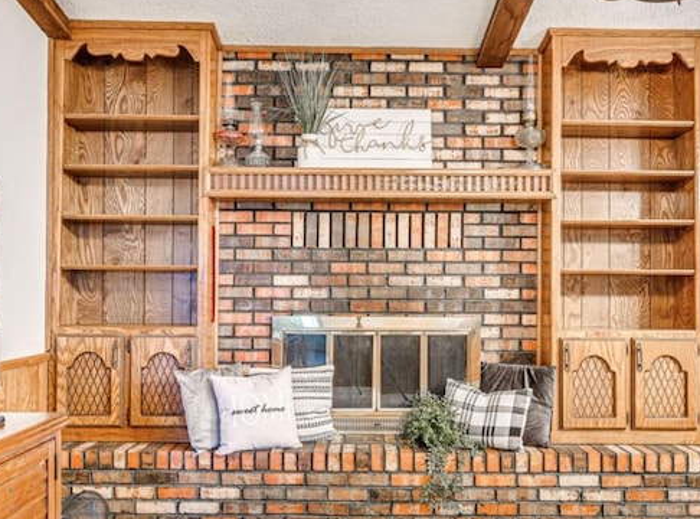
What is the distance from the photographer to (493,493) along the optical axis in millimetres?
2885

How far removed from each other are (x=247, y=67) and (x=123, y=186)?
949 mm

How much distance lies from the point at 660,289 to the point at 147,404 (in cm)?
283

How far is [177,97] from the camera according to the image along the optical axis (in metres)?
3.59

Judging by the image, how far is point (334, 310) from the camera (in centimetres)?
350

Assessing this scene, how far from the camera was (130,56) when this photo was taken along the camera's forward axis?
3.37 m

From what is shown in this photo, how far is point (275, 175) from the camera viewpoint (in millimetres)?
3314

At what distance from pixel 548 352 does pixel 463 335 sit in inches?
17.9

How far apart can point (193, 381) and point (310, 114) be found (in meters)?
1.50

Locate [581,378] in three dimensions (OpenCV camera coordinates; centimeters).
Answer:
(120, 62, 327)

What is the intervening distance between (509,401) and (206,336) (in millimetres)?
1546

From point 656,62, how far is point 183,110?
8.35 ft

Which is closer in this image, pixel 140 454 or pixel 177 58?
pixel 140 454

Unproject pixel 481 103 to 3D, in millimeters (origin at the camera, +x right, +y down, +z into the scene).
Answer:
(730, -863, 3563)

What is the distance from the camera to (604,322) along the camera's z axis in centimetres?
353

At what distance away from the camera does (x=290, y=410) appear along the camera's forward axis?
3.02m

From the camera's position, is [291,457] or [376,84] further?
[376,84]

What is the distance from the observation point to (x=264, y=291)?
138 inches

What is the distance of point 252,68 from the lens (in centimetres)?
360

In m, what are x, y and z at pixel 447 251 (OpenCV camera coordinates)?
(0.54, -0.04, 3.52)

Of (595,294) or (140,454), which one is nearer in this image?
(140,454)
